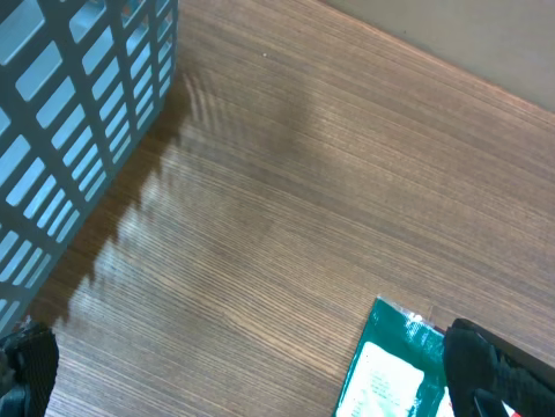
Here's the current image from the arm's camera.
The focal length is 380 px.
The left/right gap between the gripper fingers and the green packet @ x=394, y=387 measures 11 centimeters right.
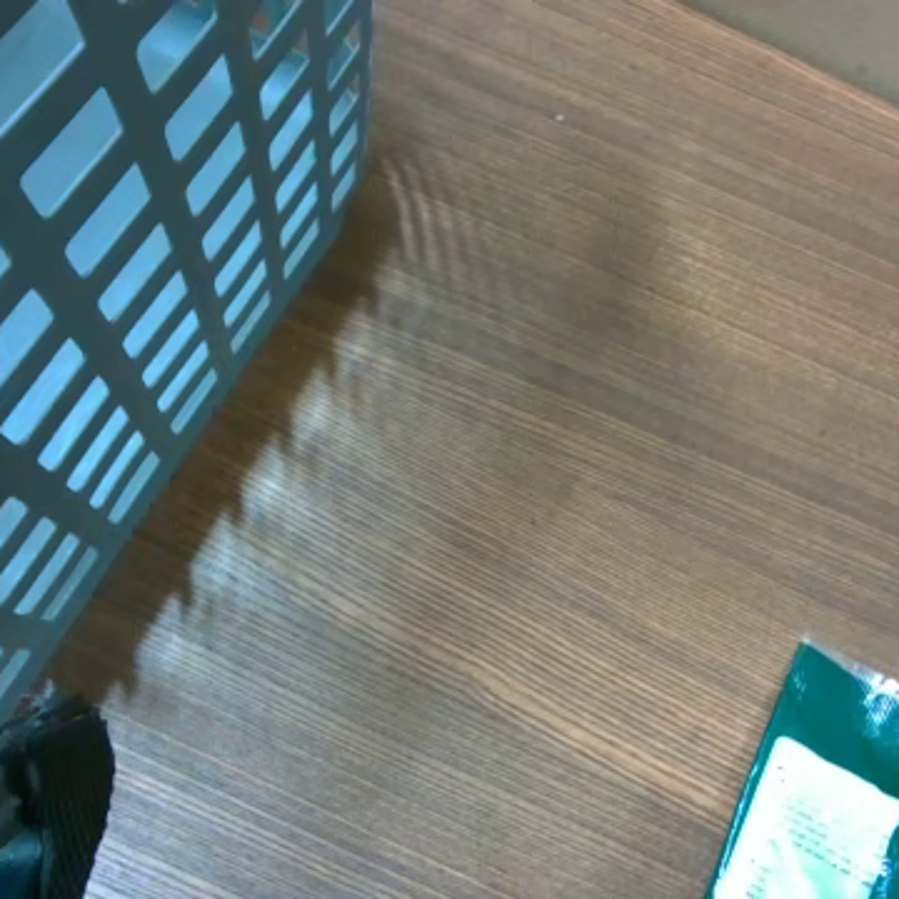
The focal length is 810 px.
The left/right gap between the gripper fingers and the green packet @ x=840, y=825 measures 11 centimeters right.
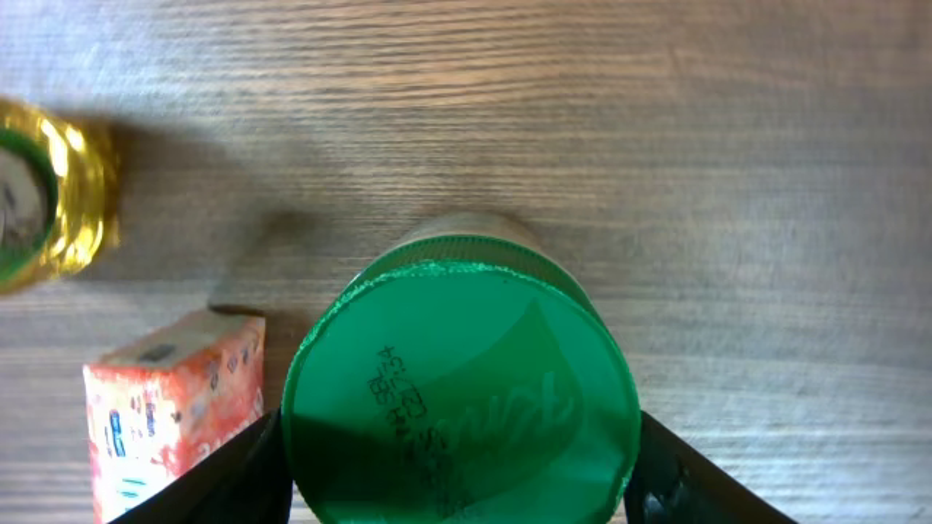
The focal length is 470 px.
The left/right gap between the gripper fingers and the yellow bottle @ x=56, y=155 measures 13 centimeters left.
